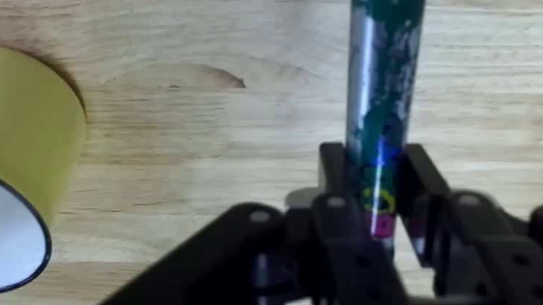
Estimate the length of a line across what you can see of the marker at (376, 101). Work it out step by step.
Real span ≈ 1.7 cm
Edge pixels: (348, 98), (410, 106)
Span in the image = sqrt((410 - 348)^2 + (106 - 98)^2) = 63 px
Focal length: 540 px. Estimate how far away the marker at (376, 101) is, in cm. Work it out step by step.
Depth = focal length * real span / span in the image = 540 * 1.7 / 63 = 14.6 cm
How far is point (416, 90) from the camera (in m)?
0.290
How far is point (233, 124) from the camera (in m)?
0.305
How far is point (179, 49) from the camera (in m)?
0.273
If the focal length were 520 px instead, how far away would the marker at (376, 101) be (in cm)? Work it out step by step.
Depth = focal length * real span / span in the image = 520 * 1.7 / 63 = 14.0 cm
